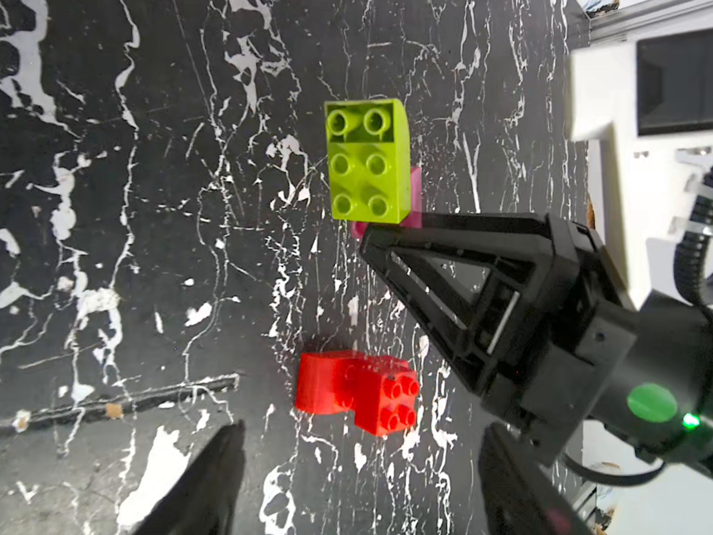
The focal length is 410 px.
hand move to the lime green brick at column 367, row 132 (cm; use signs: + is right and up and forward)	(+0, +4, +9)
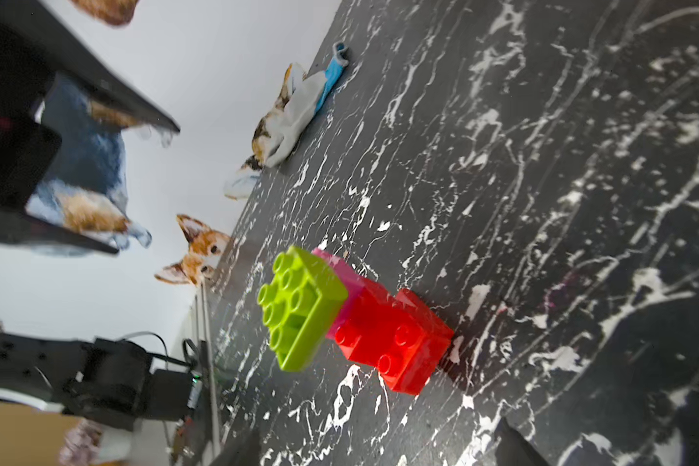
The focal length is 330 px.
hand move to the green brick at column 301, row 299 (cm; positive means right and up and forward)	(-3, +2, +4)
